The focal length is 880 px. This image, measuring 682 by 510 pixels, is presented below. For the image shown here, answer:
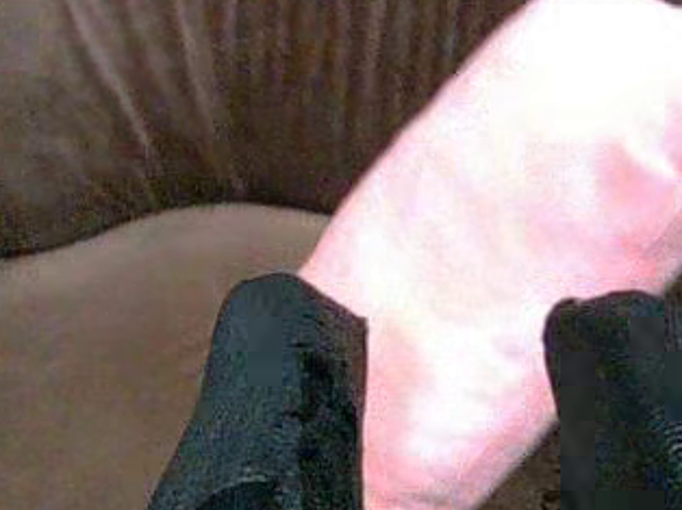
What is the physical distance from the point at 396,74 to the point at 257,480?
77.3 centimetres

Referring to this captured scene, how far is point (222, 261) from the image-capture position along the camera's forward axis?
2.767 feet

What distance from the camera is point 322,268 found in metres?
0.641

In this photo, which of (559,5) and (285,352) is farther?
(559,5)

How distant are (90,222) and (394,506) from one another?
1.706 ft

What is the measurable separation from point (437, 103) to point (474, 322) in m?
0.183

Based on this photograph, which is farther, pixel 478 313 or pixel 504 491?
pixel 504 491

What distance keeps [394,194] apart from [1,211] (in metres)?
0.452

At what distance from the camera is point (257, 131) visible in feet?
2.947

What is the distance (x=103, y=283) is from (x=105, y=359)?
0.116 metres

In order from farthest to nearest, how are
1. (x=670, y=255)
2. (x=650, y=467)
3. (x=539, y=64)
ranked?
(x=539, y=64) → (x=670, y=255) → (x=650, y=467)

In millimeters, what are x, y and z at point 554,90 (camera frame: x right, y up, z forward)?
(128, 99, 518)

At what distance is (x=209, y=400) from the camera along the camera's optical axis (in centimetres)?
7.6

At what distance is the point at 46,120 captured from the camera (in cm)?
85.8

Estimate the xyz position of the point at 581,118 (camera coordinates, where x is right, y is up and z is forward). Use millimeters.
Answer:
(137, 78, 491)

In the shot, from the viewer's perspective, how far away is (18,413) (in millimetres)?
690

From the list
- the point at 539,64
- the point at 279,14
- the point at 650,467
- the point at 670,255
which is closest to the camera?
the point at 650,467

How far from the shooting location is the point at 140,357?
2.387 feet

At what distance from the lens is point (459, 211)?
53.8cm

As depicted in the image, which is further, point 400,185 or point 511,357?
point 400,185

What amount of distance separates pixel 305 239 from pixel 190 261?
0.375 ft

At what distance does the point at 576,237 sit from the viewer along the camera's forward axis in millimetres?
476

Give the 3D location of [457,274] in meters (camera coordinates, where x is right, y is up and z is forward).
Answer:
(0.070, -0.012, 0.525)
